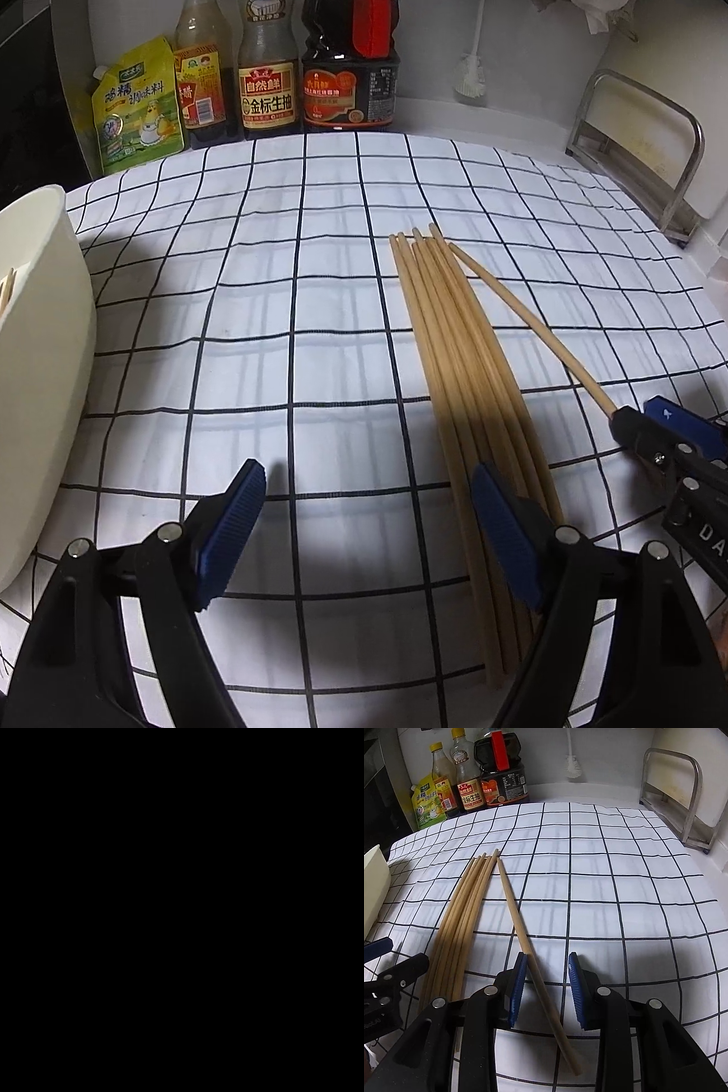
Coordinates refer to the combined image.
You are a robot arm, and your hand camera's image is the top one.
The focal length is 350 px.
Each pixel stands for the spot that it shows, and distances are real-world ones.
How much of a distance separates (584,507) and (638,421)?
48 millimetres

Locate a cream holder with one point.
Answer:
(17, 359)

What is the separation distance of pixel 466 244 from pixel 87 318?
23.6 cm

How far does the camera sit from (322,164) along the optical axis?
0.860 feet

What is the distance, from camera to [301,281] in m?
0.187

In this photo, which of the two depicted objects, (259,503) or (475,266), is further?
(475,266)

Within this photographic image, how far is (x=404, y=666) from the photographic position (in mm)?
87

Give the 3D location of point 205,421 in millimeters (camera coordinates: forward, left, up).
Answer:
(139, 70, -25)

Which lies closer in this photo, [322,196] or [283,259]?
[283,259]

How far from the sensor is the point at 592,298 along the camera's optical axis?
0.196 m

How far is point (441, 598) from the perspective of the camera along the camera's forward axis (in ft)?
0.336

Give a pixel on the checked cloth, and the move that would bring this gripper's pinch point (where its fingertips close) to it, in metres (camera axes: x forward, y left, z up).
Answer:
[281, 314], offset (0.044, 0.044, 0.065)

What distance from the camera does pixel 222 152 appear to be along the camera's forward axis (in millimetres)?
256

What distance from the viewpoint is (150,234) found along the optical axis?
217 mm

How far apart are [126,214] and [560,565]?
36.8 centimetres

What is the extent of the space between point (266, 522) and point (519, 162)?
0.373 meters

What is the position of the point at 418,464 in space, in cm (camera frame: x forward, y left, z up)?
(13.3, -2.2, -4.0)

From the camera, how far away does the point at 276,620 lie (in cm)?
9.6
